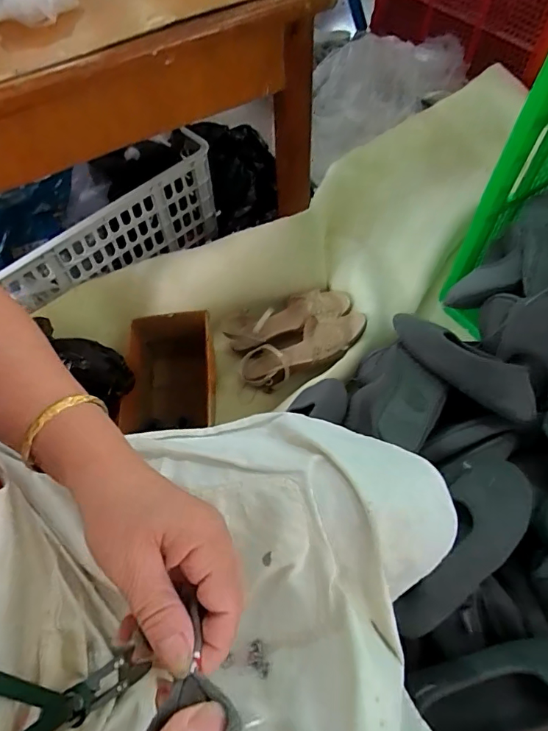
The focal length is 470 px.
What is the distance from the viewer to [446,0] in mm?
1392

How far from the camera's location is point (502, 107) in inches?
44.62

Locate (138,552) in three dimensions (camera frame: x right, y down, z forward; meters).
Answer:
(-0.071, 0.097, 0.248)

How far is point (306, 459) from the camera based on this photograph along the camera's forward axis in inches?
15.20

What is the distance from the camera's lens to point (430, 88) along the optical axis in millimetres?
1243

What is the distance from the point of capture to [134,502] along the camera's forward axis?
0.860ft

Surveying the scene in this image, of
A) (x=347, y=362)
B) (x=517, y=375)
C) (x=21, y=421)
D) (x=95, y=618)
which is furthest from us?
(x=347, y=362)

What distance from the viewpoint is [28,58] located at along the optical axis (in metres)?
0.480

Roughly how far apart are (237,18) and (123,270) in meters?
0.503

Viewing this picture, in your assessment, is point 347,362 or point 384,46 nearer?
point 347,362

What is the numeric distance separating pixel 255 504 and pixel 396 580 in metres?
0.140

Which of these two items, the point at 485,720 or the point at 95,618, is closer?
the point at 95,618

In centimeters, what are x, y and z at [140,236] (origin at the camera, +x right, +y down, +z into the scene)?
(-26.0, -25.0, 90.2)

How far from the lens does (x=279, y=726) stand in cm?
34.5

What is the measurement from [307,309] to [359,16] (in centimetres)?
165.5

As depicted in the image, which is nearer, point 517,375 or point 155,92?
point 155,92

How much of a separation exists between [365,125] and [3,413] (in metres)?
1.218

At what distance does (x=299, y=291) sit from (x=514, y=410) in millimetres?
453

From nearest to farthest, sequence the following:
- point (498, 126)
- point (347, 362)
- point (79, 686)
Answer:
point (79, 686) → point (347, 362) → point (498, 126)

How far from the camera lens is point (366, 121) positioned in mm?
1223

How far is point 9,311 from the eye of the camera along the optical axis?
0.332m

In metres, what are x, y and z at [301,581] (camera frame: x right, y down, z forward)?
(0.020, 0.160, 0.359)

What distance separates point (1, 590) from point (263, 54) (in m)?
0.583
